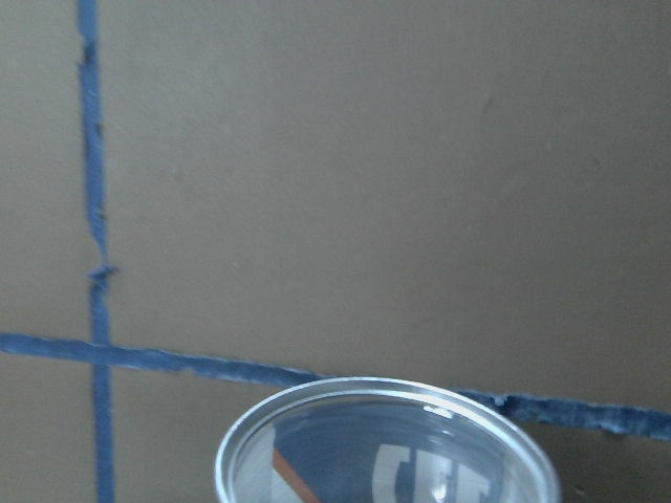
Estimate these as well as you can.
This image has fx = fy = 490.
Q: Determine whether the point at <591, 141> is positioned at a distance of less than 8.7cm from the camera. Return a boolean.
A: False
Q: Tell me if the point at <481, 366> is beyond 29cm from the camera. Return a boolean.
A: False
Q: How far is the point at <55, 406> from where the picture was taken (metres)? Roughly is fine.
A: 0.23m
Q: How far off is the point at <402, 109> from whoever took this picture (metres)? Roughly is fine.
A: 0.18m
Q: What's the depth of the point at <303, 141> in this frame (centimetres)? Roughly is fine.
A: 19cm
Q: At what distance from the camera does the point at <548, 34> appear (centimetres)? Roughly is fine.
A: 17cm
